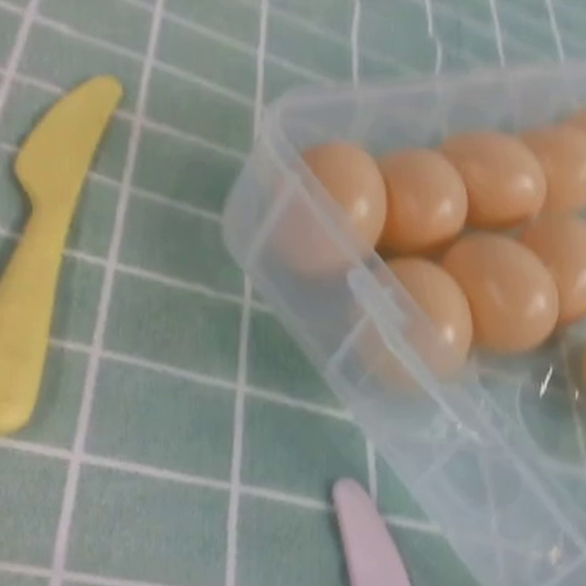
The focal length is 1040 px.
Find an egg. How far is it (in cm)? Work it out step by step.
Pixel: (508, 283)
Endpoints: (481, 234), (529, 348)
Size in the image = √((529 - 481)² + (348 - 234)²) = 124 px
True size ≈ 4.5 cm
Distance = focal length · true size / size in the image = 1040 · 4.5 / 124 = 37.7 cm
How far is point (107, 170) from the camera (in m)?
0.367
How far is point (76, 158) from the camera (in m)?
0.356
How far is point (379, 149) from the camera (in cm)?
39.7
